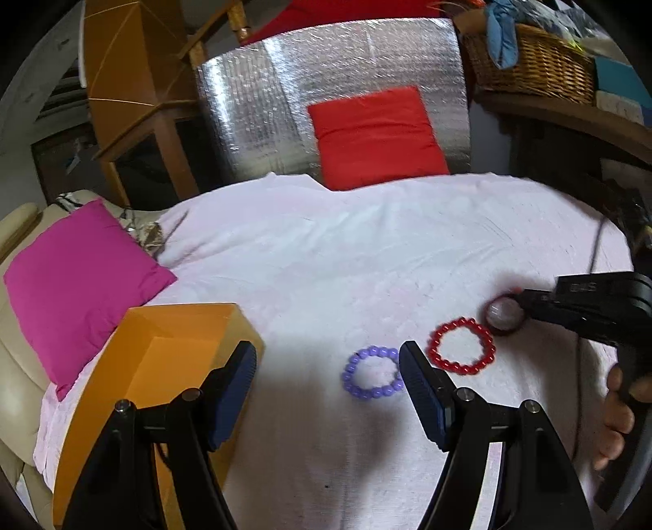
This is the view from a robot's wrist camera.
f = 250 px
(1) What distance is the red cushion at (375,135) from the camera at? Answer in cm. A rough figure will do. If something is missing from the image, reply can't see it.
Solution: The depth is 68 cm.
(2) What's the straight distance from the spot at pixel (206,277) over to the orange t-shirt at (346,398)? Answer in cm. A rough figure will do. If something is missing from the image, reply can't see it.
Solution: can't see it
(3) nearer the camera? the spot at pixel (266,104) or the spot at pixel (223,160)
Solution: The spot at pixel (266,104), I think.
(4) Give the pixel coordinates of an open orange box. If something is missing from the image, reply can't see it.
Solution: (163,359)
(5) Can you see a silver foil panel?
Solution: yes
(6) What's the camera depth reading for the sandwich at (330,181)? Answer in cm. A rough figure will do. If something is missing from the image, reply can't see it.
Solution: can't see it
(7) Find a pale pink cloth and give the pixel. If something is missing from the image, reply can't see it.
Solution: (326,265)
